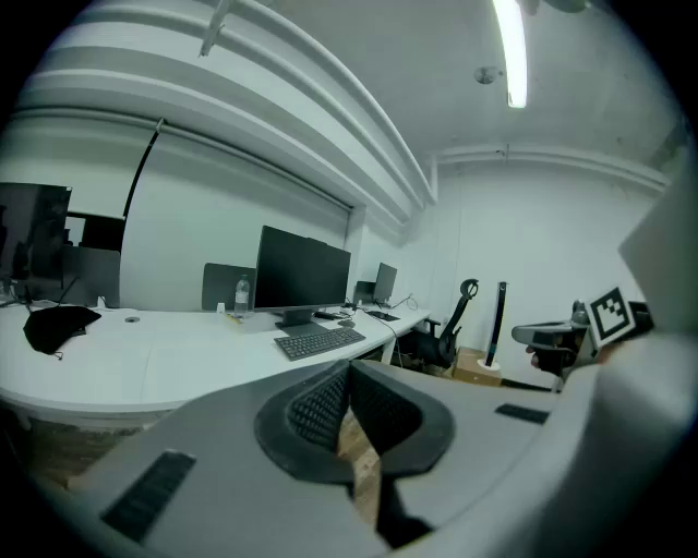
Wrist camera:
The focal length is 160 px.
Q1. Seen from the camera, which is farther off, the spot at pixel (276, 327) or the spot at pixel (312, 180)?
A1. The spot at pixel (312, 180) is farther.

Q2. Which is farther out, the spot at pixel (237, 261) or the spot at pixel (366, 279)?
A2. The farther one is the spot at pixel (366, 279).

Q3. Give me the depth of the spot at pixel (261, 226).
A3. Roughly 3.6 feet.

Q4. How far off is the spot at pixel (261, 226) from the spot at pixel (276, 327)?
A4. approx 2.6 feet

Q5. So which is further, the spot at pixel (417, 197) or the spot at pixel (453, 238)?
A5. I'd go with the spot at pixel (453, 238).

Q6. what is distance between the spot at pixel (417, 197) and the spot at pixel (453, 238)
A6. Roughly 2.7 feet in a straight line.

